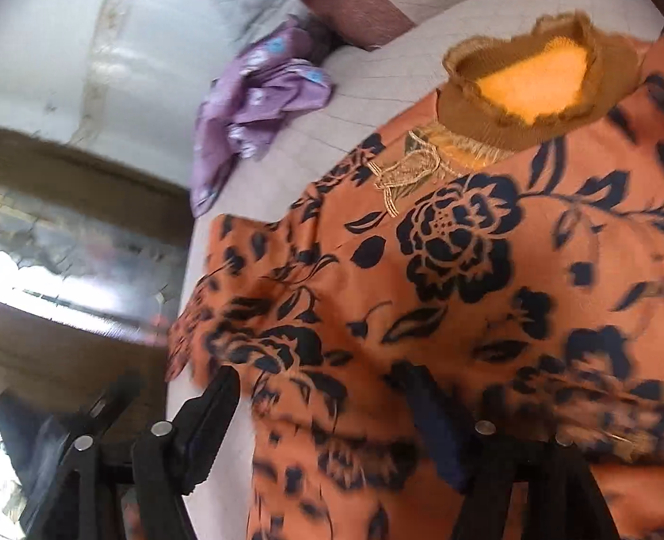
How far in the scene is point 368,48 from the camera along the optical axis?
322mm

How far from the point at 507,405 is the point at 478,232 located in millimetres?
76

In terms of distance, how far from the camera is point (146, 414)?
73.9 cm

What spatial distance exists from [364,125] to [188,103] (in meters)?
0.848

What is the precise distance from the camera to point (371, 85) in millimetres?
276

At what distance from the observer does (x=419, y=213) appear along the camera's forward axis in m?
0.149

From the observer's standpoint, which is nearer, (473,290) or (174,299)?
(473,290)

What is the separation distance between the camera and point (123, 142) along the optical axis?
881mm

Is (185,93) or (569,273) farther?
(185,93)

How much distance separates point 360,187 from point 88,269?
101.9cm

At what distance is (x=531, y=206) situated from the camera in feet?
0.345

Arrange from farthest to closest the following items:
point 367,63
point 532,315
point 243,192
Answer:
point 243,192, point 367,63, point 532,315

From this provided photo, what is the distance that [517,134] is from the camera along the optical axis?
12.3cm

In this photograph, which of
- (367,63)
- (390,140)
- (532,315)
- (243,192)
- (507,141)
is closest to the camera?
(532,315)

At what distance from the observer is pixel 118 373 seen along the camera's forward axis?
28.55 inches

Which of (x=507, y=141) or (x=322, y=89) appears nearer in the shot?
(x=507, y=141)

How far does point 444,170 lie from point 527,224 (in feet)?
0.218

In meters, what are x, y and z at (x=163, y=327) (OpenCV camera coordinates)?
(-0.595, 0.197, 0.902)

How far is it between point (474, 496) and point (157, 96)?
1.121m

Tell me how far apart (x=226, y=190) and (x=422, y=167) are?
41.3cm

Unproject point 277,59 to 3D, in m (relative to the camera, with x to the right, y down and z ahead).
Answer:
(-0.069, -0.288, 0.317)

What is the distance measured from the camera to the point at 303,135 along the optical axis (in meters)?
0.341

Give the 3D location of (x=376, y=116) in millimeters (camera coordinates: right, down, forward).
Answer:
(43, -146, 248)
